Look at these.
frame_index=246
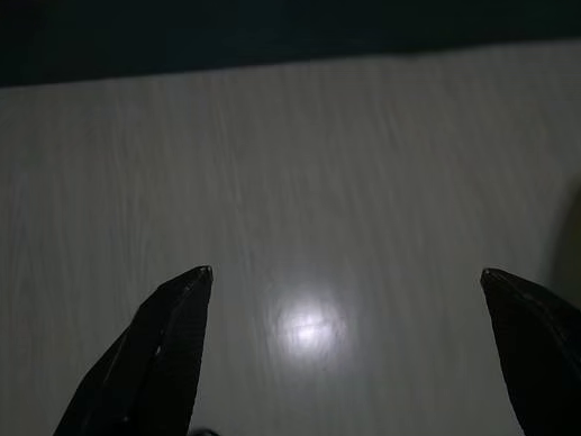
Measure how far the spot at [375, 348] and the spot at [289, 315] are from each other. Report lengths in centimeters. 15.0
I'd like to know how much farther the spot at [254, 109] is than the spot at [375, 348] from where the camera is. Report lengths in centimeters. 13.0
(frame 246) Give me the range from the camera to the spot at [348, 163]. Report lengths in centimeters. 84.4
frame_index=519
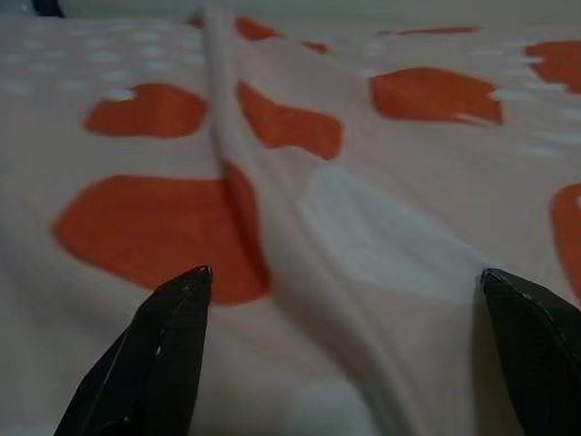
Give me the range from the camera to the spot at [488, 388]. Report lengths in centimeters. 9.6
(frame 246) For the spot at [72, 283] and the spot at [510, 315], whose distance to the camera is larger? spot at [72, 283]
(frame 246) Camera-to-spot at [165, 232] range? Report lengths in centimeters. 77.4
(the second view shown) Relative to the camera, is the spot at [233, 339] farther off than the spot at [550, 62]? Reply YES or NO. NO
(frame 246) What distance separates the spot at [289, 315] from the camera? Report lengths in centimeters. 74.0
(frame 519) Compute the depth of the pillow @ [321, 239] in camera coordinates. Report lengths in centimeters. 12.3
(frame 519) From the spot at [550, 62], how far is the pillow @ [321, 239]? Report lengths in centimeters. 17.6
